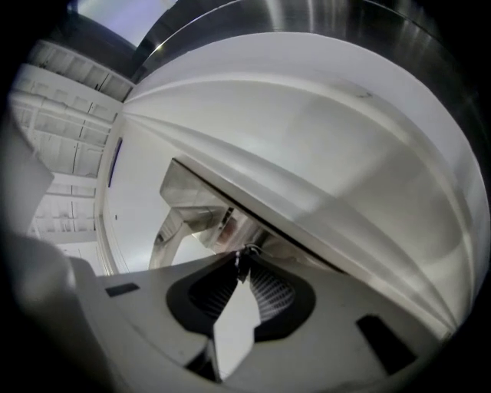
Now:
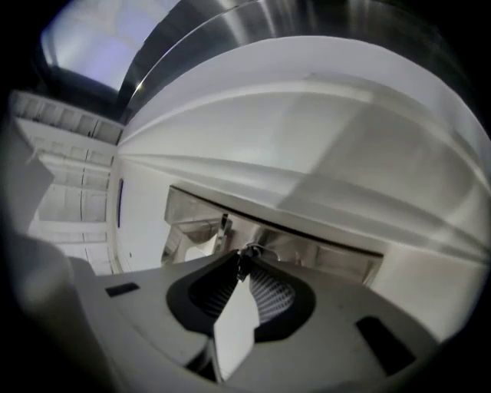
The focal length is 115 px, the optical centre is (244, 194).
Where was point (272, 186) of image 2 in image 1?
[286, 194]
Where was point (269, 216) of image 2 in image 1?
[271, 219]
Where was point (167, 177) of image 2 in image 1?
[171, 148]
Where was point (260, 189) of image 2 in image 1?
[272, 193]
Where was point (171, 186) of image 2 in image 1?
[173, 159]
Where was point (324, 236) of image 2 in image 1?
[316, 251]
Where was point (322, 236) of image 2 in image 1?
[315, 250]
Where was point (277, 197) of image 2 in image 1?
[287, 206]
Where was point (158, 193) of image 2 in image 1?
[158, 162]
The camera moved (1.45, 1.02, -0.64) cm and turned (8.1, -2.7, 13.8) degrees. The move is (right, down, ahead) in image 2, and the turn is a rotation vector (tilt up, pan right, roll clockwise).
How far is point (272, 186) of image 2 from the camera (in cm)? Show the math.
Match in image 1: (286, 194)
Lens distortion: small
With the camera's turn undone = (286, 194) rotated by (-8.1, 2.7, -13.8) degrees = (293, 199)
Parallax in x = 293 - 272 = 21 px
Pixels from centre = 293 - 244 = 49 px
Depth = (focal length · move right - pixels from centre · move ahead) / parallax = (115 · 1.45 - 49 · (-0.64)) / 21 = (166.75 - (-31.36)) / 21 = 198.11 / 21 = 9.4 cm
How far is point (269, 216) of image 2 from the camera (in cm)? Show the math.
Match in image 1: (271, 219)
Lens distortion: small
With the camera's turn undone = (271, 219) rotated by (-8.1, 2.7, -13.8) degrees = (285, 229)
Parallax in x = 285 - 269 = 16 px
Pixels from centre = 285 - 244 = 41 px
Depth = (focal length · move right - pixels from centre · move ahead) / parallax = (115 · 1.45 - 41 · (-0.64)) / 16 = (166.75 - (-26.24)) / 16 = 192.99 / 16 = 12.1 cm
